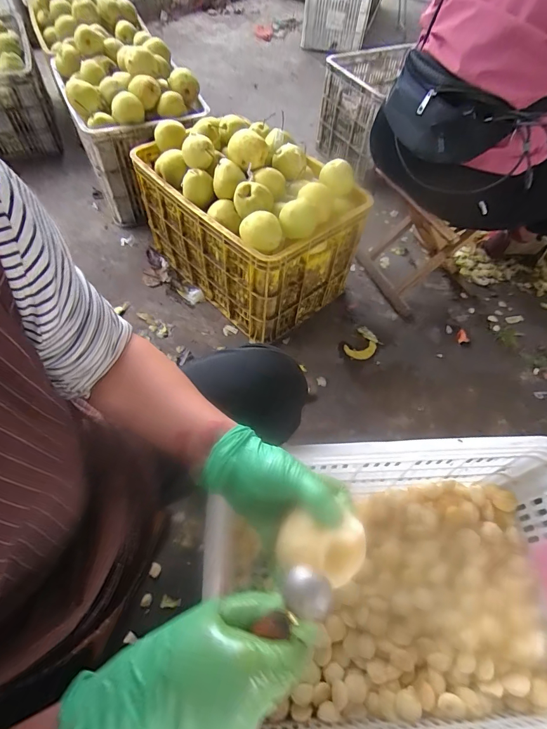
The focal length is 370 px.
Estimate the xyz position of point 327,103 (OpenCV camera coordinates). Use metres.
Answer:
(0.208, -1.004, 1.416)

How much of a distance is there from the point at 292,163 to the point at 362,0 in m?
1.91

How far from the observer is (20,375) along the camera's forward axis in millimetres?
245

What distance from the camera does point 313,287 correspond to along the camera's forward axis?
3.186ft

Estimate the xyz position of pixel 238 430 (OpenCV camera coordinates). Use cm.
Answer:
(-3.3, 6.2, 34.6)

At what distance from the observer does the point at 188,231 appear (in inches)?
36.22

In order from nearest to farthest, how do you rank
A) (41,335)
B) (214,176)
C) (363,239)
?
(41,335) < (214,176) < (363,239)

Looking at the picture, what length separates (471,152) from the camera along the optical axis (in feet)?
2.37

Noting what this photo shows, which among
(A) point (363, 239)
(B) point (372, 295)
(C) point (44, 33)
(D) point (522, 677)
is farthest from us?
(C) point (44, 33)

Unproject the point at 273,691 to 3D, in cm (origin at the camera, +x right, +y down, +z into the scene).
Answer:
(0.0, 21.3, 24.1)

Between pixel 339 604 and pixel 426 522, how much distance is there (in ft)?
0.67

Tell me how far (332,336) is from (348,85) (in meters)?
0.99

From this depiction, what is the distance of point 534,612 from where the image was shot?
1.887ft

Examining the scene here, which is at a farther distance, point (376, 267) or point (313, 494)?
point (376, 267)

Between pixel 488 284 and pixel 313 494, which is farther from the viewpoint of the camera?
pixel 488 284

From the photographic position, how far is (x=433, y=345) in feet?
3.39

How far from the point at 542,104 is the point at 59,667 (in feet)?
3.58

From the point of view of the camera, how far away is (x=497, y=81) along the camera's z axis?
0.65 metres

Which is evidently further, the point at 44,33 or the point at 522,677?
the point at 44,33

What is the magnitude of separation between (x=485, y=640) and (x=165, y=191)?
41.60 inches

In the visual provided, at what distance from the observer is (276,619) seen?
26.6 centimetres

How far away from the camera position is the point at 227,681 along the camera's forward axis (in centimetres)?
23.9

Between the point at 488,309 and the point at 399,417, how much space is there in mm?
495
